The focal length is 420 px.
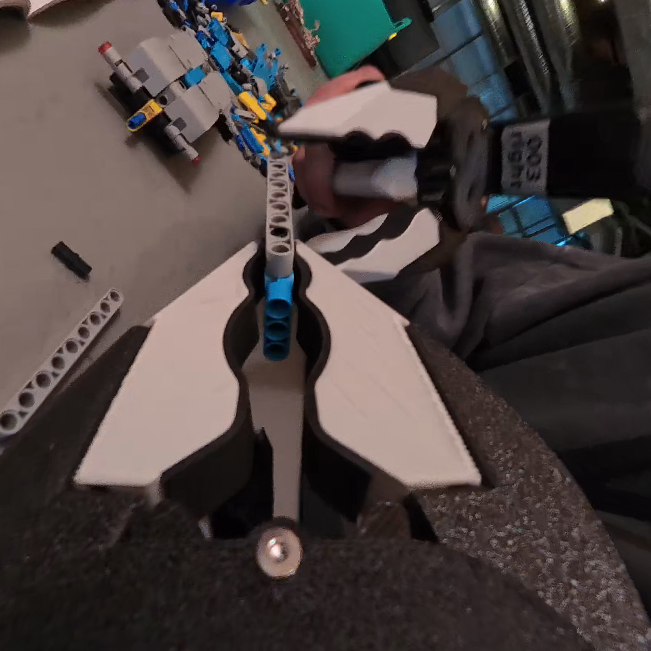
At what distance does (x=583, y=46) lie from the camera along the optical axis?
15.195ft

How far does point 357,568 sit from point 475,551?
17 millimetres

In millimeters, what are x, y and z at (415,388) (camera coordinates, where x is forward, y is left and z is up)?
(83, -17, -11)

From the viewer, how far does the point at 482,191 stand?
0.834ft

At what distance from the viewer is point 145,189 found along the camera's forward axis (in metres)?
0.220

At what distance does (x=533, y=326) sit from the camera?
0.401m

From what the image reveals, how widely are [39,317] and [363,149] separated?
18.5 centimetres

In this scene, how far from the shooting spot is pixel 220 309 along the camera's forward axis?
97 mm

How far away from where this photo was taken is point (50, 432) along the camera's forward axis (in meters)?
0.068

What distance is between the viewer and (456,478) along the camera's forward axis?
0.069 metres

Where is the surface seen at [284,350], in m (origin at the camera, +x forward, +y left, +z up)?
(0.125, 0.013, -0.006)

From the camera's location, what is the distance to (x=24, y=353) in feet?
0.425

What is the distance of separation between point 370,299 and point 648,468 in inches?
11.20

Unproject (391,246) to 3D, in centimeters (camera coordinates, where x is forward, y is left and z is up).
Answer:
(20.6, -3.1, 4.0)

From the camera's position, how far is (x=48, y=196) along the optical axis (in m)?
0.159
